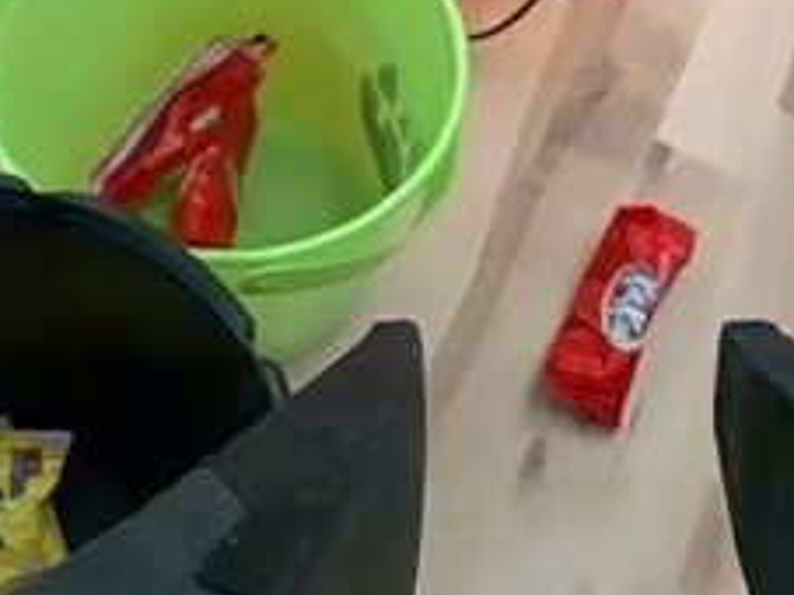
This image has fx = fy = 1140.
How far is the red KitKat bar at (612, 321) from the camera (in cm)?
44.6
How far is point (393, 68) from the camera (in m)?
0.400
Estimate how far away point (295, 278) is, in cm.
31.1
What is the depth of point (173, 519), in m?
0.067
